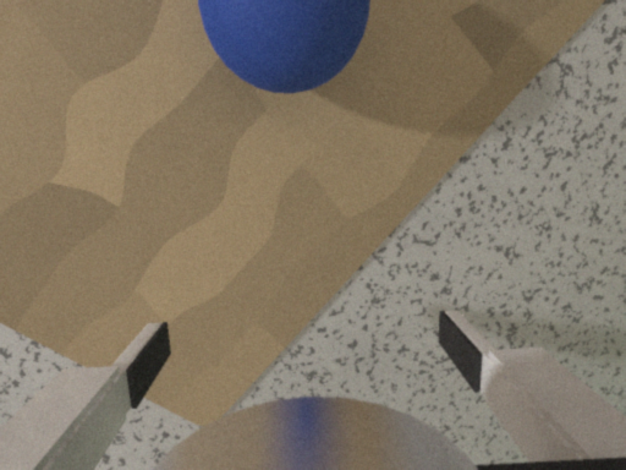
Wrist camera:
Identify whichever of the ball seen at 285,39 and the spot at pixel 395,163 lies farther from the camera.
Answer:
the spot at pixel 395,163
How far does the spot at pixel 77,123 sit from the ball seen at 285,39?
Answer:
about 11.3 centimetres
What's the camera depth reading for the spot at pixel 49,344?
Answer:
about 21.5 centimetres
Distance of the spot at pixel 77,123 from the lens?
Answer:
about 18.5 centimetres
distance from camera to the spot at pixel 29,45?
Answer:
about 17.2 centimetres
What's the depth to the spot at pixel 201,86?
Answer:
about 19.1 centimetres
